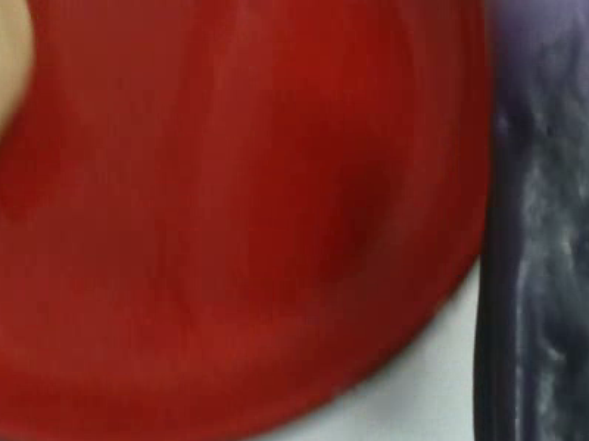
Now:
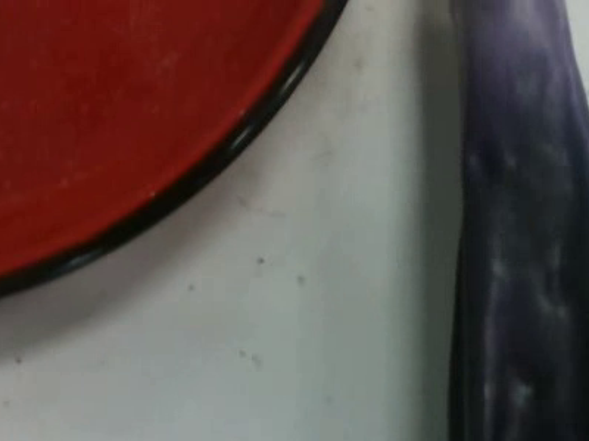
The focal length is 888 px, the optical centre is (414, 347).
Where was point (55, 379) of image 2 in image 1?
out of view
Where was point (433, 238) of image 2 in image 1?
out of view
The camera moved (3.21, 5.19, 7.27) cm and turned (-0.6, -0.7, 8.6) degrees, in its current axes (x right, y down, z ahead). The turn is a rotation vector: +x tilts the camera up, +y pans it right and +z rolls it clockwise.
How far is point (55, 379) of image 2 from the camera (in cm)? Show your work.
Match in image 1: out of view, so can't triangulate
Depth by eye ≈ 22.7 cm
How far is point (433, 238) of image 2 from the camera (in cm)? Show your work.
Match in image 1: out of view, so can't triangulate
Depth by eye ≈ 22.5 cm
